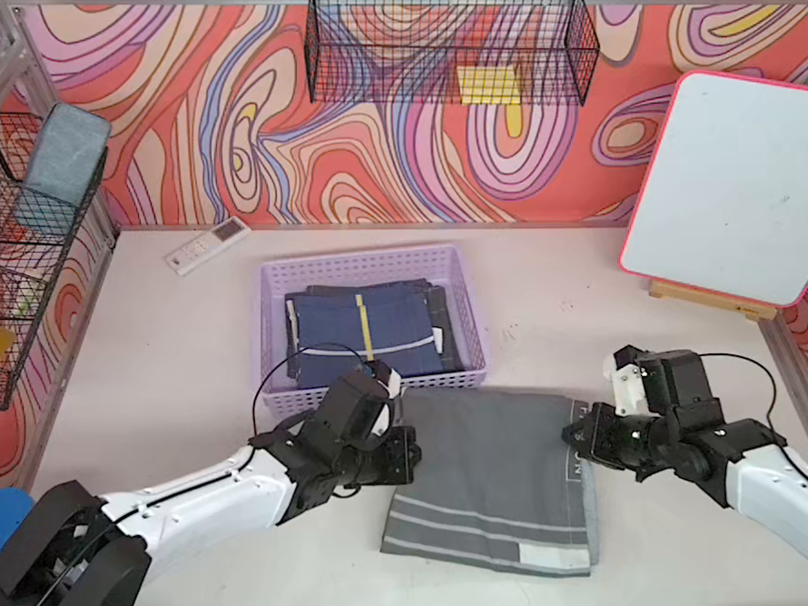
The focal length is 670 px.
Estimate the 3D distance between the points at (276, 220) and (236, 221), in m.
0.075
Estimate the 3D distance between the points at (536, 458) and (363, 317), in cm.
34.5
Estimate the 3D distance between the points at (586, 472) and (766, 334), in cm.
47.8
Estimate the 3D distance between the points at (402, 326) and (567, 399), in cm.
28.3
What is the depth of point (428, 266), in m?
1.113
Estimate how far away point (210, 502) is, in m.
0.532
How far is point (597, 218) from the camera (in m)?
1.265
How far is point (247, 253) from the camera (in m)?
1.188
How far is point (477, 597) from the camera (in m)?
0.830
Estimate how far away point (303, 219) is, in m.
1.257
